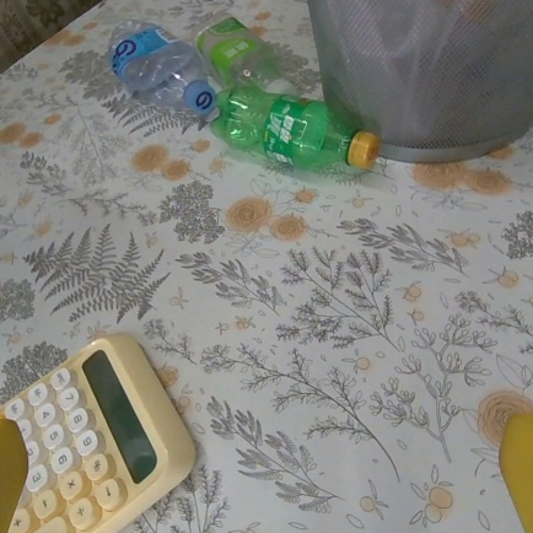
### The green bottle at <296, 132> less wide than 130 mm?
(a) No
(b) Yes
b

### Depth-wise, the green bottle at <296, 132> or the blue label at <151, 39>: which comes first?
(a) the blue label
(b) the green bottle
b

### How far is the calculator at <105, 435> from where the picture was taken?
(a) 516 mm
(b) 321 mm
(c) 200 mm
b

